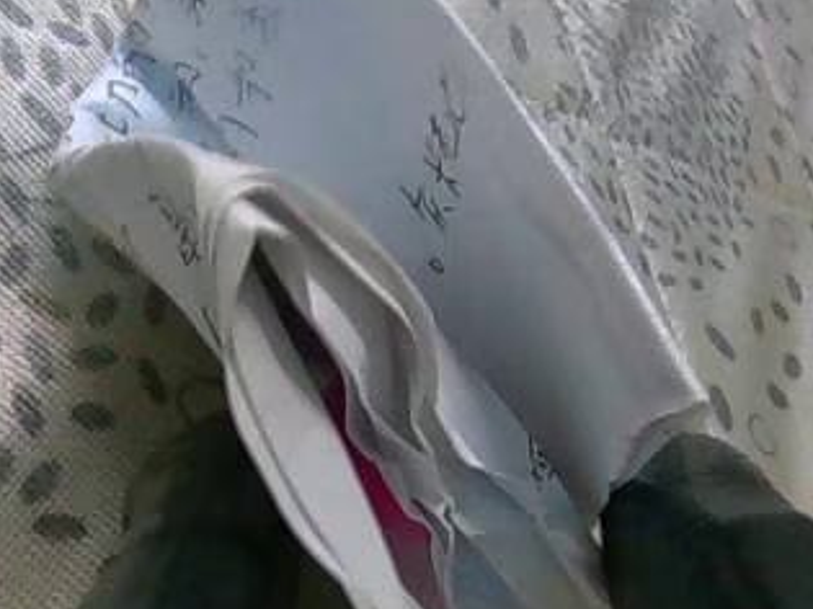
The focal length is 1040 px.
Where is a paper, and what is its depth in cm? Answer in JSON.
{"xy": [295, 140], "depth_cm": 10.2}
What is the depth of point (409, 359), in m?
0.093
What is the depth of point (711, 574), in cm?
7.6
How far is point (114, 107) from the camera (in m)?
0.111
